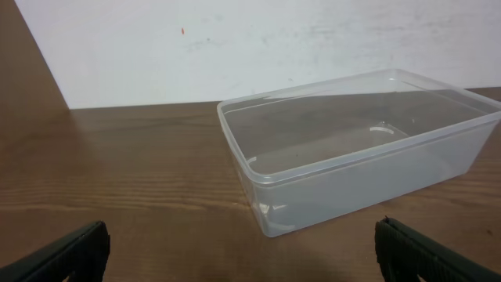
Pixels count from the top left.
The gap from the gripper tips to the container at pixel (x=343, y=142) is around 369 millimetres.
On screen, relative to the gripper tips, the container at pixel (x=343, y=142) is higher.
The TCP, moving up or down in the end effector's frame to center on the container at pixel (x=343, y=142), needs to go 117 millimetres down.
